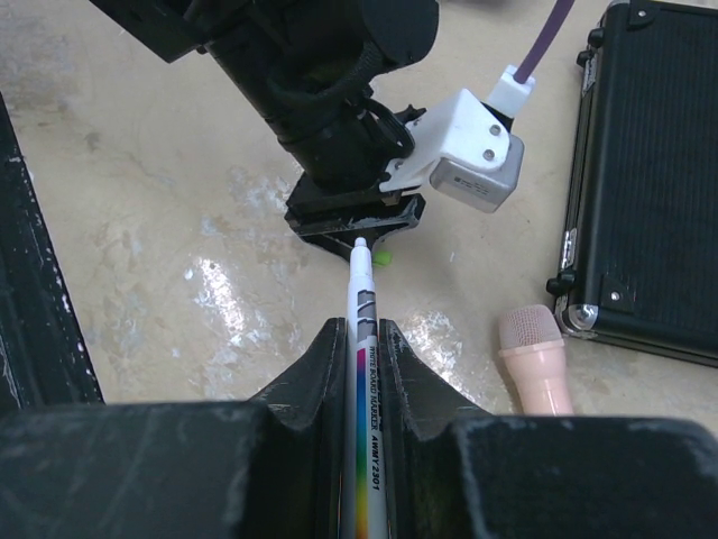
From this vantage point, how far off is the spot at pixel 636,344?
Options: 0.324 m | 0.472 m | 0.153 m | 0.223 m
0.324 m
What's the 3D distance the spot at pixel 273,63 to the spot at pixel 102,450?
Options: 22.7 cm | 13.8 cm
22.7 cm
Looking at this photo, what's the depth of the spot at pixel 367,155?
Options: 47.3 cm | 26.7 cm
26.7 cm
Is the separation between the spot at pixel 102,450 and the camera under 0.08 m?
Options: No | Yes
Yes
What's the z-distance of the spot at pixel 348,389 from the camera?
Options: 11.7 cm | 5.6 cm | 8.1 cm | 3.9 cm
11.7 cm
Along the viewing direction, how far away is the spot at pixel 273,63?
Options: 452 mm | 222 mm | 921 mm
222 mm
